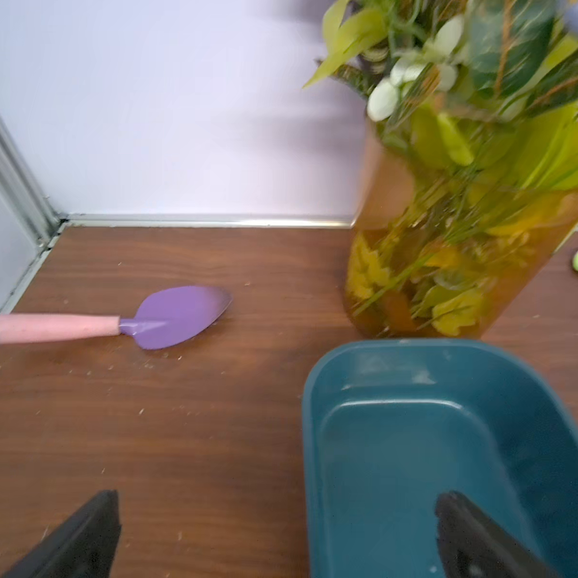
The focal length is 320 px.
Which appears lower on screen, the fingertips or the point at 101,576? the point at 101,576
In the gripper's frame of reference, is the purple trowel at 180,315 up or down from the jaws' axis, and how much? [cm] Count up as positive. -6.4
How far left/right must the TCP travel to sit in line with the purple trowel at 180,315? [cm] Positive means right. -9.4
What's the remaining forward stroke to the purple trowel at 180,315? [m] 0.232
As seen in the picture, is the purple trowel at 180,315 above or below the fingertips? above
